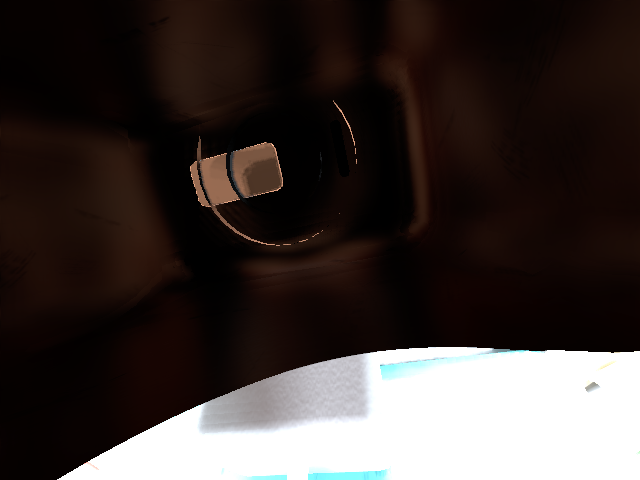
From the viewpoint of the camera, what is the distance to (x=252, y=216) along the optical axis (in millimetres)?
64

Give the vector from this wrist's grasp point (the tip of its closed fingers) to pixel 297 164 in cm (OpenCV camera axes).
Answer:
(-1.1, -0.6, -9.8)

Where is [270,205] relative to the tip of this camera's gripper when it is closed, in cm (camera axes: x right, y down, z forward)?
(-1.8, 0.4, -9.5)

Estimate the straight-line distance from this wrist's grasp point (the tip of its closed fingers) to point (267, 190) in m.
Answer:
0.10

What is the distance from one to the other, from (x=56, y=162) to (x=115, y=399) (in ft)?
0.16

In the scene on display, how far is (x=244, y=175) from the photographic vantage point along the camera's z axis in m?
0.06

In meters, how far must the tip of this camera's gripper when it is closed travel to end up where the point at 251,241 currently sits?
0.10

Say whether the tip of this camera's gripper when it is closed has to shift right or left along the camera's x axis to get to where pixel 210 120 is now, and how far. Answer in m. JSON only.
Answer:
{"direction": "left", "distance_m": 0.032}

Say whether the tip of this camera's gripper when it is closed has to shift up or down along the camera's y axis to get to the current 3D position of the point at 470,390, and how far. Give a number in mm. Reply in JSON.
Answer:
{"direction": "down", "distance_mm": 45}

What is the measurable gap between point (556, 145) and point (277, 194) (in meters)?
0.05

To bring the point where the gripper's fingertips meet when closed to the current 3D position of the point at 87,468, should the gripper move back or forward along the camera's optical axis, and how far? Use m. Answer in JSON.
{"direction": "forward", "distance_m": 0.059}

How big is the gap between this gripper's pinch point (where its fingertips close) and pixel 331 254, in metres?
0.10

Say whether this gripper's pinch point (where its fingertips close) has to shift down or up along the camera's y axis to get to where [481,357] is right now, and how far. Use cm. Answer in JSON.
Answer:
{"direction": "down", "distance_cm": 4.1}

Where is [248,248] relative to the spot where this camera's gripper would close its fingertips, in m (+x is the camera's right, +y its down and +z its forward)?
(-0.025, 0.016, -0.093)

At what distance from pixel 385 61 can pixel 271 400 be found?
0.07 metres

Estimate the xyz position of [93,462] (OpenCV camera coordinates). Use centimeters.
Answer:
(-22.6, 22.2, 23.9)

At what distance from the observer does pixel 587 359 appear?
180mm

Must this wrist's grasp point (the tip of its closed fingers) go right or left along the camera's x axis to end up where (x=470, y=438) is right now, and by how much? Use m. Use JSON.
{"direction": "right", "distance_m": 0.023}

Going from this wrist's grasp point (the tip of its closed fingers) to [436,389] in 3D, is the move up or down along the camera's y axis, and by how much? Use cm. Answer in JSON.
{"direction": "down", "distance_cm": 4.5}

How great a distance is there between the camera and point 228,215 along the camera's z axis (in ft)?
0.21
